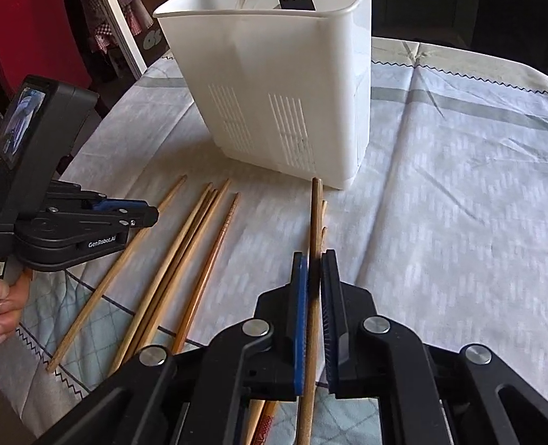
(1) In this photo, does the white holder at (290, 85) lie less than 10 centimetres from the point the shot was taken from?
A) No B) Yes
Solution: A
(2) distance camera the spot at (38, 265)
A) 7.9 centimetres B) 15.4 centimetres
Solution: B
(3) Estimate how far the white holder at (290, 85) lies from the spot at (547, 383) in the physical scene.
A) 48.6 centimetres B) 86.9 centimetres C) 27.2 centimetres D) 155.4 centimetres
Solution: C
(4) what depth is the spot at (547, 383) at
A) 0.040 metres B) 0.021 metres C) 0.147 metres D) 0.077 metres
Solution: C
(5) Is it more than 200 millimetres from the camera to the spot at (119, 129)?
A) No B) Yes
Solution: B
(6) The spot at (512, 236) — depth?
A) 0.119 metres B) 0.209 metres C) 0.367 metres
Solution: B
